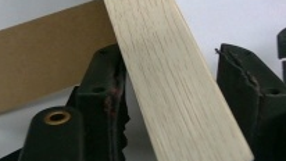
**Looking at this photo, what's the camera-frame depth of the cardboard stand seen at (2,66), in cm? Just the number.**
23.1

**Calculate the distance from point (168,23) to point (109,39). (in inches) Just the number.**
5.2

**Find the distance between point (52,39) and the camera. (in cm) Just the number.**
22.3

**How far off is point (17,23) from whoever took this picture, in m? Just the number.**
0.303

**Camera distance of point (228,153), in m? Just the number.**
0.069

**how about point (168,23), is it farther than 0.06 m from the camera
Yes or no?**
yes

